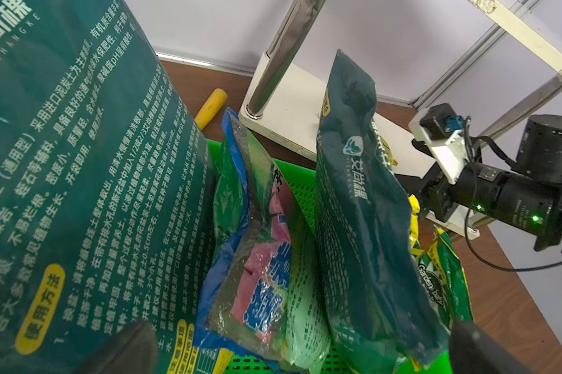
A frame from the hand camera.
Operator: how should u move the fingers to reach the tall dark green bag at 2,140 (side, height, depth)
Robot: 11.2 cm left, 3.8 cm up, 4.3 cm forward
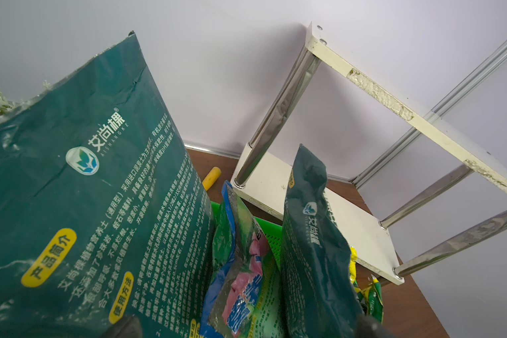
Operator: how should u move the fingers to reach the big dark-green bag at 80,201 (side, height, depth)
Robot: 9.4 cm left, 2.4 cm up, 5.0 cm forward
